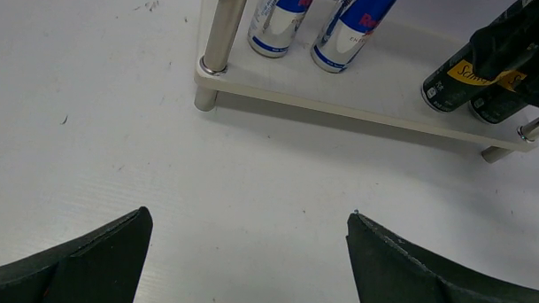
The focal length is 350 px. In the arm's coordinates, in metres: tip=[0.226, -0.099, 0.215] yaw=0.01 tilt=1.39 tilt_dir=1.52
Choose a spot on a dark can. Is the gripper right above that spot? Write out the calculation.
Dark can: pixel (452, 85)
Where the gripper would land: (180, 297)
Error right in the image ≈ 0.283 m
Error up in the image ≈ 0.249 m
Image right, in the arm's axes = (cos(yaw), sin(yaw)) = (cos(0.01), sin(0.01)) = (1.000, 0.010)
Image up, in the arm's axes = (-sin(yaw), cos(yaw)) = (-0.010, 1.000)
Move = error right × image right + error up × image up = 0.283 × (1.000, 0.010) + 0.249 × (-0.010, 1.000) = (0.281, 0.252) m
Goal = tip + move = (0.226, -0.099) + (0.281, 0.252) = (0.507, 0.153) m
Length of the move = √(0.281² + 0.252²) = 0.377 m
Lined up (within 0.02 m)? 0.377 ≥ 0.02, so no
